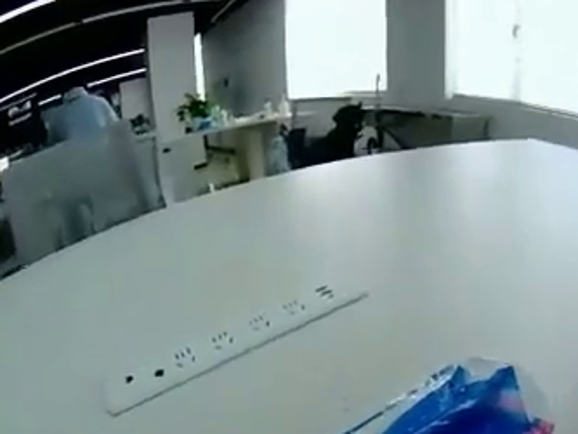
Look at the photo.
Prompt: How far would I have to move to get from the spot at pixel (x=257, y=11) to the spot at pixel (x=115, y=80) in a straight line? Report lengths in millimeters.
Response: ~2581 mm

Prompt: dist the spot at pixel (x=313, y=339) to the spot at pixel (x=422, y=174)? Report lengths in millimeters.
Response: ~646 mm

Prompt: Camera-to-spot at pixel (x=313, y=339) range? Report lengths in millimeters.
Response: ~328 mm

